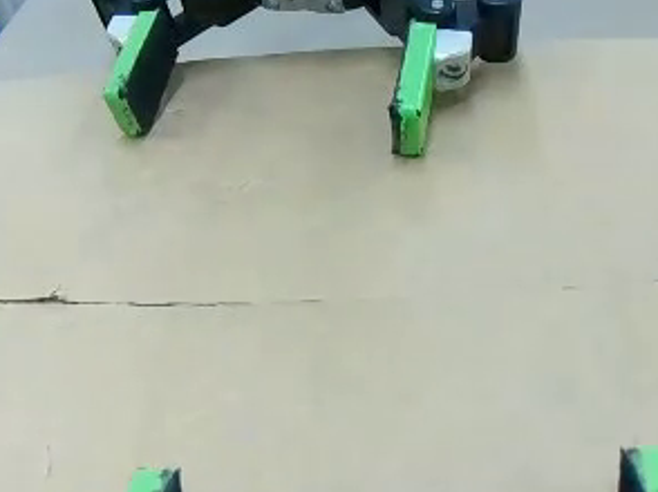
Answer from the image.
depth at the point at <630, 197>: 8 inches
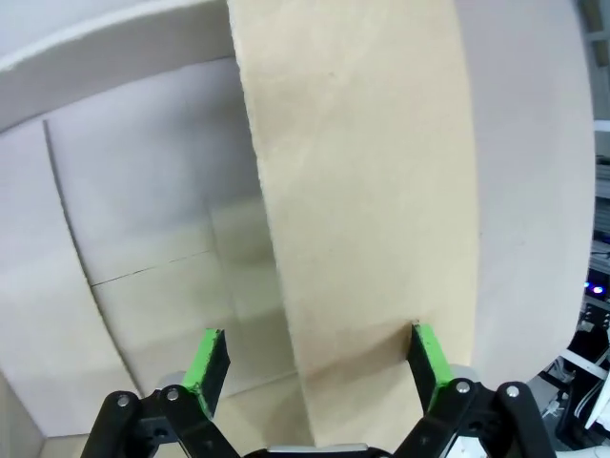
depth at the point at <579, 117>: 14 inches
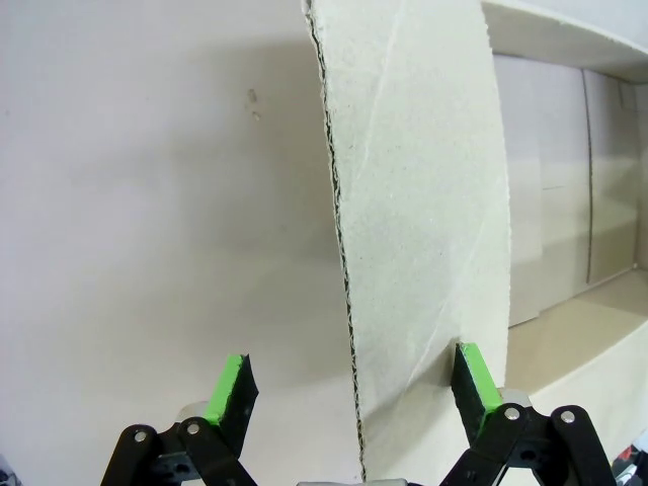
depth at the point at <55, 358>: 9 inches
